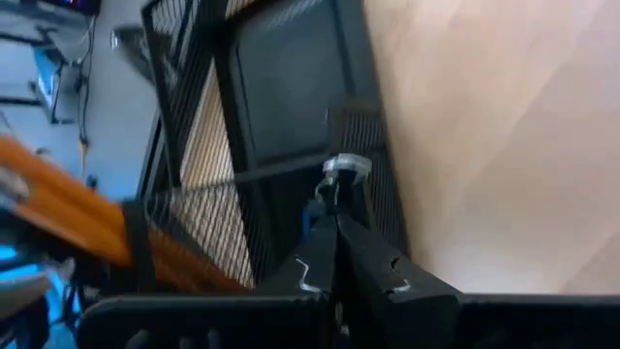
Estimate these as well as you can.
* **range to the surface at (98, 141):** 2.319 meters
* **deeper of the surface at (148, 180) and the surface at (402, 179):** The surface at (148, 180)
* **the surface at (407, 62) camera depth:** 0.142 meters
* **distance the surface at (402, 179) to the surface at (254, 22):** 0.130 meters
